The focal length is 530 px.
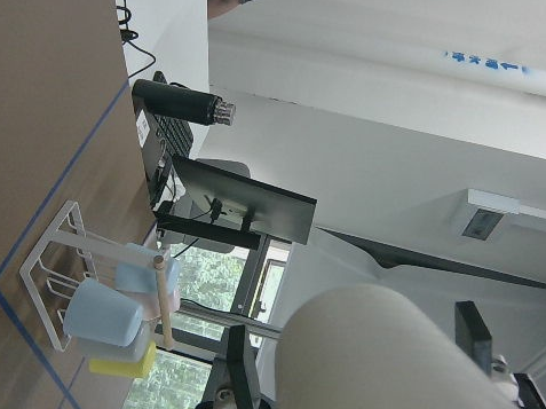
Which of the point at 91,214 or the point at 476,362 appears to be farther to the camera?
the point at 91,214

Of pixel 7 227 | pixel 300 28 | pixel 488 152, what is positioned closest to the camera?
pixel 7 227

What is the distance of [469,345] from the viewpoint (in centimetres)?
20.9

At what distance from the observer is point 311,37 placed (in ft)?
8.524

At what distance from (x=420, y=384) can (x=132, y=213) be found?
0.908 meters

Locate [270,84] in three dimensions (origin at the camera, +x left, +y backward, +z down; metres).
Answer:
(0.011, -2.538, -0.578)

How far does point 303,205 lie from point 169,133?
19.43 inches

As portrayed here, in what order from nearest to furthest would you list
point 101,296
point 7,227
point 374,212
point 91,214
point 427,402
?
point 427,402, point 7,227, point 101,296, point 91,214, point 374,212

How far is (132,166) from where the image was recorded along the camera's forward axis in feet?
3.198

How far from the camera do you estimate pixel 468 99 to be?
2.544m

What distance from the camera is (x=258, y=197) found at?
3.790ft

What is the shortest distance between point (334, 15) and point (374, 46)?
0.403 m

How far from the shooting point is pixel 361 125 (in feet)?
8.136

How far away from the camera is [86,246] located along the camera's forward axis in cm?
70.9

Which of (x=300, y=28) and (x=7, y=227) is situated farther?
(x=300, y=28)

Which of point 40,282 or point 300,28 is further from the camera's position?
point 300,28

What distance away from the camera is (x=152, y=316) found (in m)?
0.841

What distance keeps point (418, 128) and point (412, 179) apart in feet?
1.096

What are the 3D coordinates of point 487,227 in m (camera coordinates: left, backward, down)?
(-1.068, -2.723, 0.113)

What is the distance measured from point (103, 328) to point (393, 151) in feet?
6.874

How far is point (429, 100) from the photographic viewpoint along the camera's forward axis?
2.529 m

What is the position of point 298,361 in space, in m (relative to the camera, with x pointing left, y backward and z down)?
(-0.011, -0.236, 0.068)

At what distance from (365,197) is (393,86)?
62.2 cm
